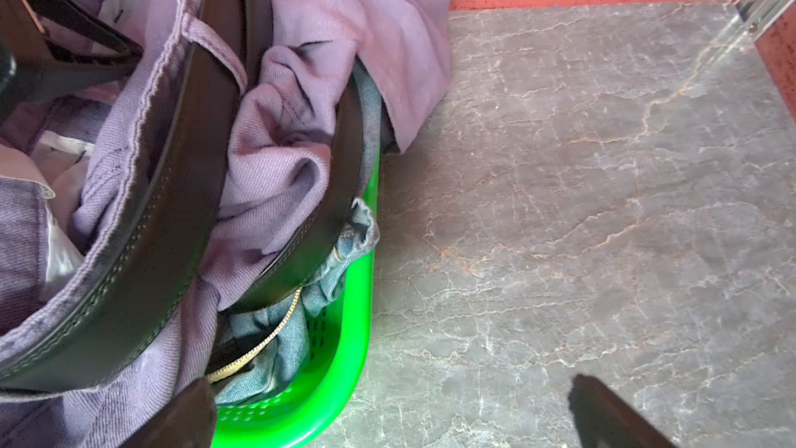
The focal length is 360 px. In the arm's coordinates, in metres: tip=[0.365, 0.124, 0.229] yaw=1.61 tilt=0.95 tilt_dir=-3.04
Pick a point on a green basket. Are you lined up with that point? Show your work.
Green basket: pixel (265, 429)
Where the gripper would land if lowered vertically: (415, 405)
Gap right in the image ≈ -0.079 m
Gap up in the image ≈ -0.011 m
Image right, in the arm's axes = (cos(yaw), sin(yaw)) = (cos(1.61), sin(1.61)) = (-0.039, 0.999)
Image up, in the arm's axes = (-sin(yaw), cos(yaw)) = (-0.999, -0.039)
Move = gap right * image right + gap up * image up = -0.079 * (-0.039, 0.999) + (-0.011) * (-0.999, -0.039) = (0.014, -0.078) m
New position = tip + move = (0.365, 0.124) + (0.014, -0.078) = (0.379, 0.046) m
Length of the move = sqrt(0.014^2 + (-0.078)^2) = 0.079 m
Lined up (within 0.02 m)? 0.079 >= 0.02, so no
